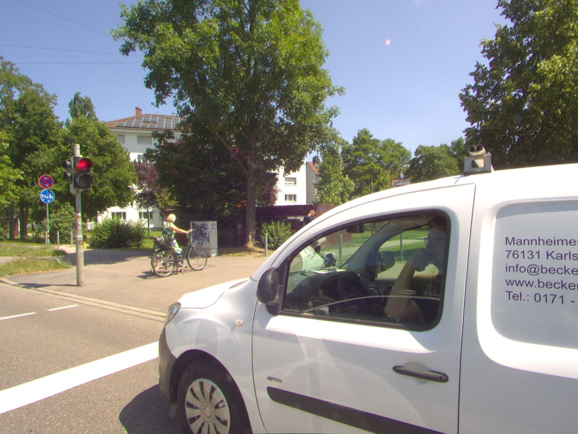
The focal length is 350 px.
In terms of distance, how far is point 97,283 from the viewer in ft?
29.5

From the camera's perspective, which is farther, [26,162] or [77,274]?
[26,162]

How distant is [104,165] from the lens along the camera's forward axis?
30.1 meters

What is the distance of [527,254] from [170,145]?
55.0ft

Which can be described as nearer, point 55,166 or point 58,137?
point 55,166

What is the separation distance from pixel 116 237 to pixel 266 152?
33.1 feet

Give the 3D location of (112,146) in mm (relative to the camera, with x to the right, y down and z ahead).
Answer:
(-14601, -5590, 29616)

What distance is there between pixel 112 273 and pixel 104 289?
2.32 m

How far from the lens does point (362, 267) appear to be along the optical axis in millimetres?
3358

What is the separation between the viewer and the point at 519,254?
144 cm

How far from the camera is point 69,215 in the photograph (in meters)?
26.1

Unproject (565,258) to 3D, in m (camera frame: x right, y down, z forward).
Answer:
(1.08, 0.16, 1.38)

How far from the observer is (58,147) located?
30154 millimetres

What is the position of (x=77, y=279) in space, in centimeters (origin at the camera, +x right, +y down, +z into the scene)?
(-517, 146, 869)

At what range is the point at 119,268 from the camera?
11172 mm

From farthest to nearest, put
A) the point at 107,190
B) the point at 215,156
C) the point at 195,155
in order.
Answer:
the point at 107,190 → the point at 195,155 → the point at 215,156

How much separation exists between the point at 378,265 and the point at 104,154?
3199 cm

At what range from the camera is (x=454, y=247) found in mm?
1540

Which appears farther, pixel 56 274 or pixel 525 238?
pixel 56 274

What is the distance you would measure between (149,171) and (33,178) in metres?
10.0

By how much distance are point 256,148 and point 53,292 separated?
10.1 m

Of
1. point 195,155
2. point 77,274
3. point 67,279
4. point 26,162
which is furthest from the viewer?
point 26,162

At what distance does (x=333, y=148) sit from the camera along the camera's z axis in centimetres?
1761
